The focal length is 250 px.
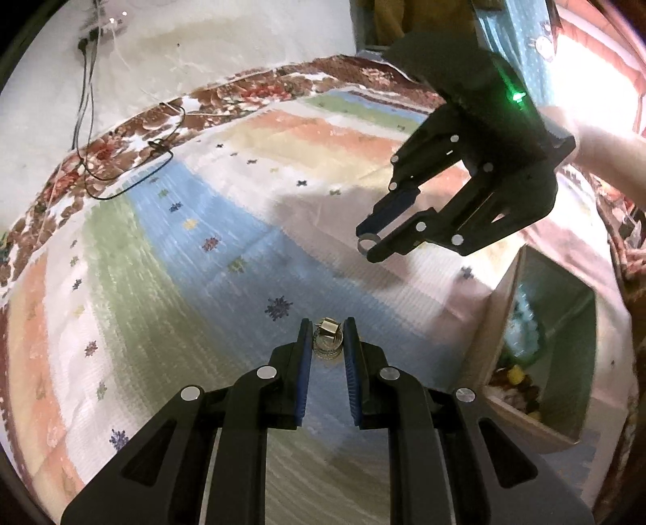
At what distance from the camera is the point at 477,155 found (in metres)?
0.130

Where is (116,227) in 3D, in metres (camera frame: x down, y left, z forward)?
(-0.060, 0.318, 0.272)

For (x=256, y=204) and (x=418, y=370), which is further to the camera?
(x=256, y=204)

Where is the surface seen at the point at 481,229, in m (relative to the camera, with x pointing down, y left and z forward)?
(-0.021, -0.088, 0.121)

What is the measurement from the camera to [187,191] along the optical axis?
0.317 m

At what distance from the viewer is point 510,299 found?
5.18 inches

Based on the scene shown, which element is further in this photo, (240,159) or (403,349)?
(240,159)

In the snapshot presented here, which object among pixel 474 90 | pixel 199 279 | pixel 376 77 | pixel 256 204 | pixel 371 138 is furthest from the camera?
pixel 376 77

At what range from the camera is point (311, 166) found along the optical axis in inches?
13.38

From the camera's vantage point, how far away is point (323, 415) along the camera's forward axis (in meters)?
0.144

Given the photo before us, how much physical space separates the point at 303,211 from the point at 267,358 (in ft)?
0.543

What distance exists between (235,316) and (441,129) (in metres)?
0.221

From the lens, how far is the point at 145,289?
20.7cm

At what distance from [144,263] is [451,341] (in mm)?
321

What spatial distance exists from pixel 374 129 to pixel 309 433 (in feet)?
1.728

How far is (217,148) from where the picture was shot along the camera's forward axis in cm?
41.0

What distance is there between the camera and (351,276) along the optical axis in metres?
0.218
